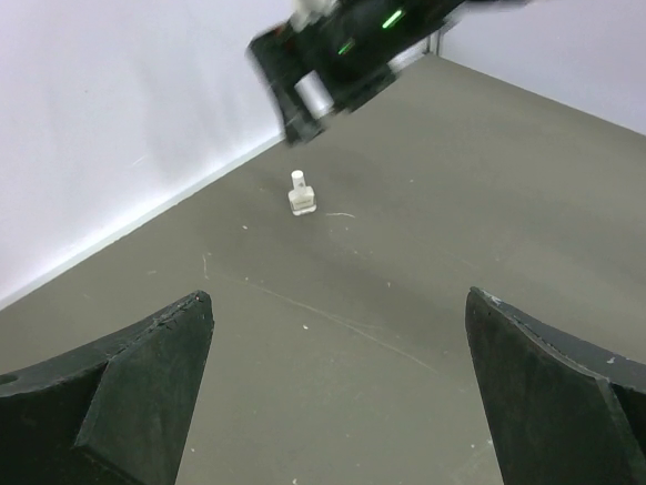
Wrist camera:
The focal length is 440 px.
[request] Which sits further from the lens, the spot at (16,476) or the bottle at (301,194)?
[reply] bottle at (301,194)
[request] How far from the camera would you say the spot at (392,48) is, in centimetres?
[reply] 32.4
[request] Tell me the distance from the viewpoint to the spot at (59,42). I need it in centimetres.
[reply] 48.3
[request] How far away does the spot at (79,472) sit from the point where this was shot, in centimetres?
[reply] 7.7
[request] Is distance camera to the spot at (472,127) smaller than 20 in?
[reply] No
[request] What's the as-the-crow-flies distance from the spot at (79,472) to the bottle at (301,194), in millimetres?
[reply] 548
